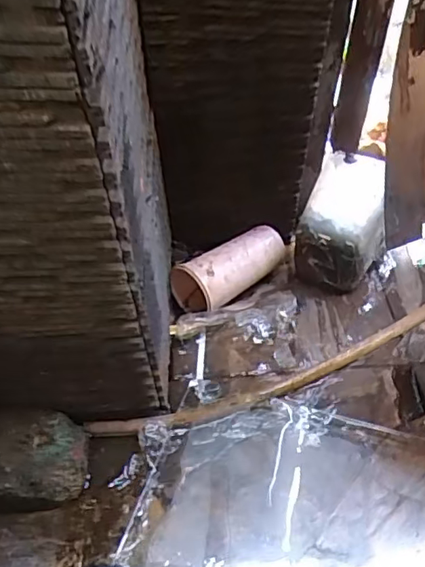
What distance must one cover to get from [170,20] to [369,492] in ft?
1.74

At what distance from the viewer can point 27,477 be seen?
1.727 ft

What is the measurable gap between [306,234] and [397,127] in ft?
0.57

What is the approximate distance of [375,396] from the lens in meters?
0.65

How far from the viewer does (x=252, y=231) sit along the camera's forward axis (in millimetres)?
783

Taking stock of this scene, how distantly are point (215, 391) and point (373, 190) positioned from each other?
1.178 feet

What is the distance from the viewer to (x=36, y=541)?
1.739 ft

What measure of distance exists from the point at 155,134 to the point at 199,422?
0.34 m

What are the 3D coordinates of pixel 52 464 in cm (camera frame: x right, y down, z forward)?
(-15.8, 18.4, 53.7)

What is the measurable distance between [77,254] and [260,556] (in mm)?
336

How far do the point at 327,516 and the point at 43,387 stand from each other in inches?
12.81

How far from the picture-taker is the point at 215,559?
0.51 m

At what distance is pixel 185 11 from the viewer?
598 mm

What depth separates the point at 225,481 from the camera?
0.57 metres

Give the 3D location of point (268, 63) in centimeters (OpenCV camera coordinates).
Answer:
(6.5, -22.8, 63.6)

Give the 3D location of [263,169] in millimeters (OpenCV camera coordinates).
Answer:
(69, -138, 733)

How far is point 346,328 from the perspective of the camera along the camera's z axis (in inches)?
28.51

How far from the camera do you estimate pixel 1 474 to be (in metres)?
0.53
